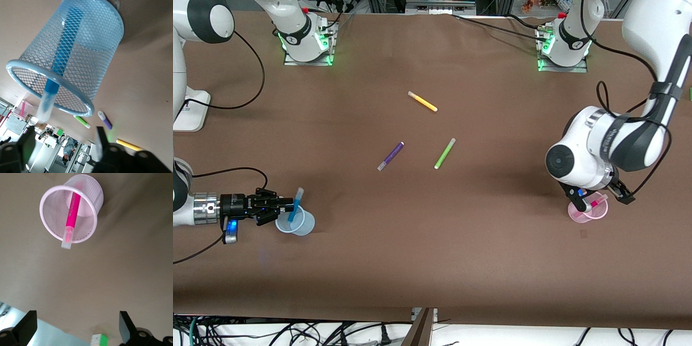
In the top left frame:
what sideways move puts the gripper in line with the blue cup near (x=88, y=40)?
=> About 0.021 m right.
Please report the distance between the lens and the blue marker near (x=62, y=61).
=> 0.125 m or so.
What's the left-right and up-down distance between where the gripper is pointing and the blue marker near (x=62, y=61)?
=> The offset is 0.001 m left and 0.076 m up.
Looking at this photo, what's the depth of the blue cup near (x=88, y=40)?
=> The blue cup near (x=88, y=40) sits about 0.136 m away.
